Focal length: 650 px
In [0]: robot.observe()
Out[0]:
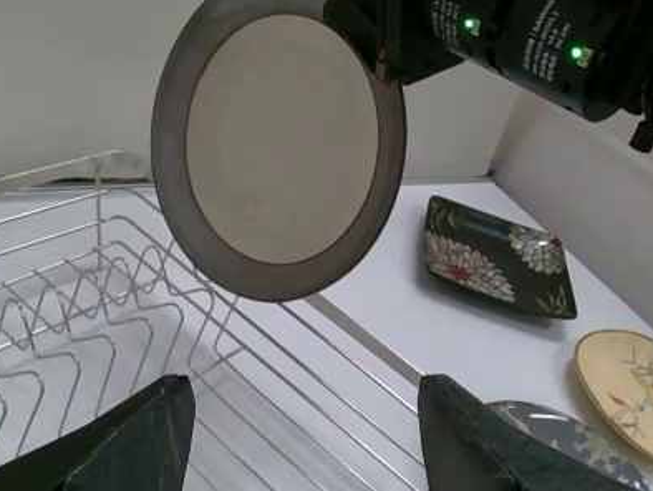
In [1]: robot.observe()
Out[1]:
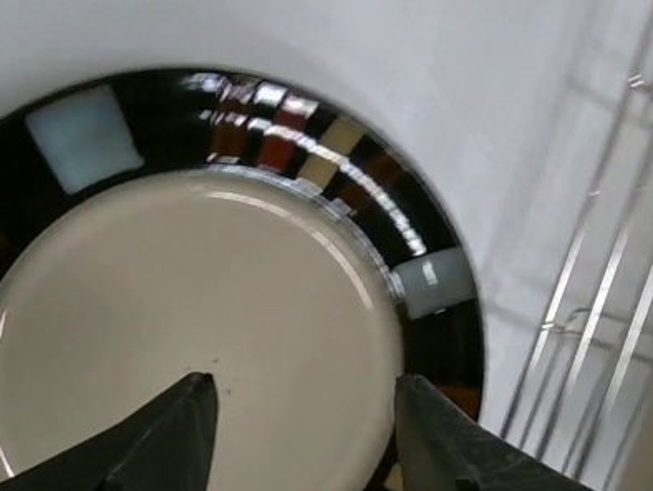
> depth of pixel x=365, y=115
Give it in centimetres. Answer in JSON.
{"estimate_cm": 25.7}
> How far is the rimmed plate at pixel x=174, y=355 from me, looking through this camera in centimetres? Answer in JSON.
{"estimate_cm": 23.5}
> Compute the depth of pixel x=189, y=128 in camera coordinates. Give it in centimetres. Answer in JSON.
{"estimate_cm": 22.2}
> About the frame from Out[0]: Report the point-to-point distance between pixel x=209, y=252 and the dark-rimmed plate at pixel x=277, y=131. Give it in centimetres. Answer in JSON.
{"estimate_cm": 10.5}
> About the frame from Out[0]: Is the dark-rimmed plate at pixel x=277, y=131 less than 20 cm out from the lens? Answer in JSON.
{"estimate": false}
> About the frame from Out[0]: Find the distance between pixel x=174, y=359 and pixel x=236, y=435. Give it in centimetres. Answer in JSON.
{"estimate_cm": 9.1}
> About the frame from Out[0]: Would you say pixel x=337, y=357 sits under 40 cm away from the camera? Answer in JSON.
{"estimate": false}
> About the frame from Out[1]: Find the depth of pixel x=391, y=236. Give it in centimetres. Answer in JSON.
{"estimate_cm": 25.2}
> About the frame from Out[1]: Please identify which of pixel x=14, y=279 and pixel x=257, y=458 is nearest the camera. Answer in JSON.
{"estimate": "pixel x=14, y=279"}
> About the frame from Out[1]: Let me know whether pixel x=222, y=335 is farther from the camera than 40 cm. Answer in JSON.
{"estimate": false}
